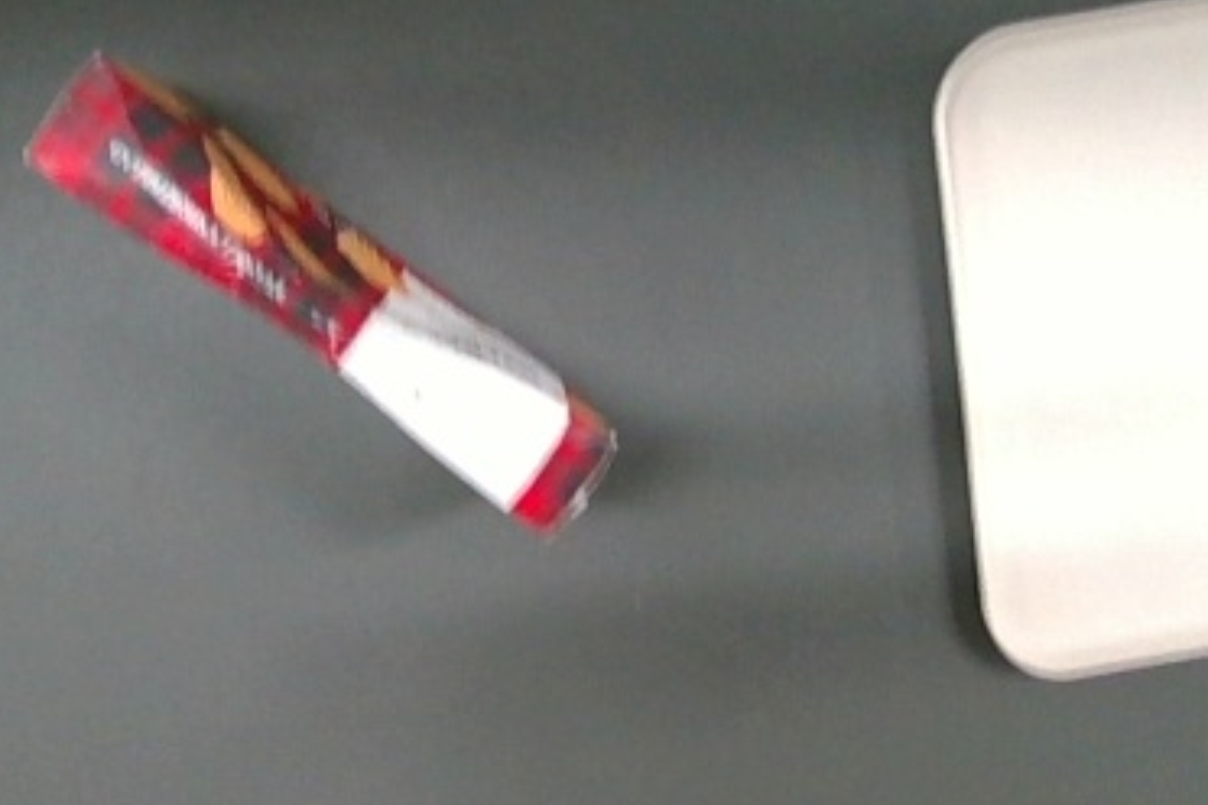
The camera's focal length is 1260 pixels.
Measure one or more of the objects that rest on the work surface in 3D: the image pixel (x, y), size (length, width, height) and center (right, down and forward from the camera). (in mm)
- red snack bar: [118, 141]; [212, 46, 108]; [-95, -40, 449] mm

